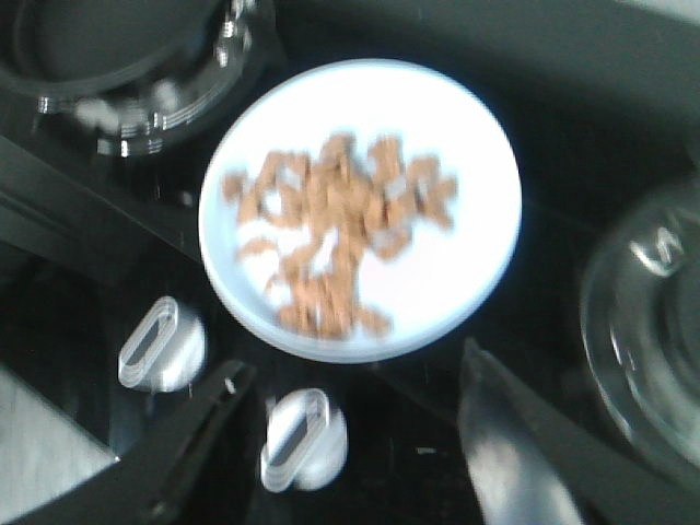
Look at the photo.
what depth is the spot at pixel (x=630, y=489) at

0.066 metres, roughly.

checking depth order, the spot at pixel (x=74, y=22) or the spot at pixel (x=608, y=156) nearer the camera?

The spot at pixel (x=608, y=156), it seems.

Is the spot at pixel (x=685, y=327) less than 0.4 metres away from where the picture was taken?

Yes

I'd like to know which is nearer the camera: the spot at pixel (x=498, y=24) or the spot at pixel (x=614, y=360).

The nearer one is the spot at pixel (x=614, y=360).

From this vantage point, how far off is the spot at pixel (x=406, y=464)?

Roughly 0.278 metres.

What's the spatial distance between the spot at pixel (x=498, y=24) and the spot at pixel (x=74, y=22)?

Around 0.277 metres.

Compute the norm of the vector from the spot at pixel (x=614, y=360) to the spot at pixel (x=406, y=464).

I'd say 0.116 metres.

